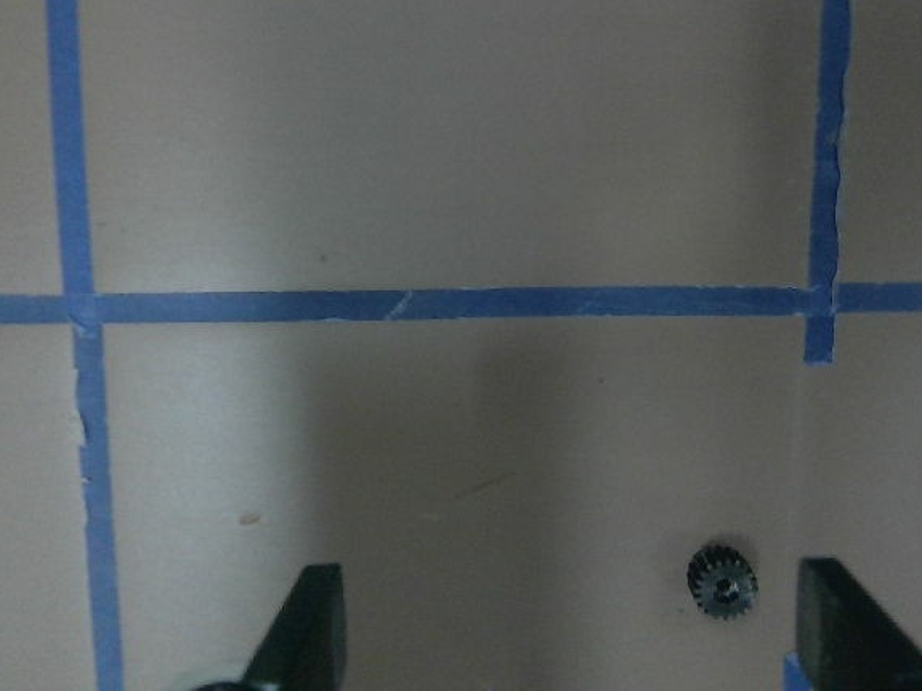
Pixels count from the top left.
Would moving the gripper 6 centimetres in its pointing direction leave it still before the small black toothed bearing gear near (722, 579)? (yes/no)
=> yes
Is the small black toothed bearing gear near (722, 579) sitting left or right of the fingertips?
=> right
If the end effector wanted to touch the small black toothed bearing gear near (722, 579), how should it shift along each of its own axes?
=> right: 6.0 centimetres / down: 4.6 centimetres / forward: 9.0 centimetres
